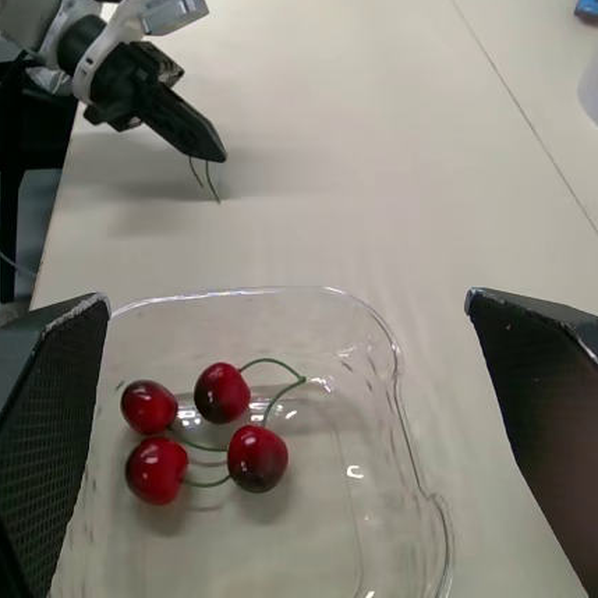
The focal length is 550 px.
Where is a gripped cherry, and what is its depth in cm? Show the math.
Position in the image: (220, 388)
Endpoints: (206, 369), (234, 419)
Span in pixels = √((234 − 206)² + (419 − 369)²) = 57 px
Actual span ≈ 3.0 cm
Depth = focal length × actual span / span in pixels = 550 × 3.0 / 57 = 28.9 cm
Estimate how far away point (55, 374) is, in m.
0.075
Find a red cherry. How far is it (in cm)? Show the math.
Position in the image: (258, 452)
Endpoints: (246, 490), (266, 429)
Span in pixels = √((266 − 246)² + (490 − 429)²) = 64 px
Actual span ≈ 3.0 cm
Depth = focal length × actual span / span in pixels = 550 × 3.0 / 64 = 25.8 cm
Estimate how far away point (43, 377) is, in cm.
7.1
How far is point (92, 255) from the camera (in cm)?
38.1
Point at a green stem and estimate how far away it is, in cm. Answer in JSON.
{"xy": [301, 381], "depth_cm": 30.8}
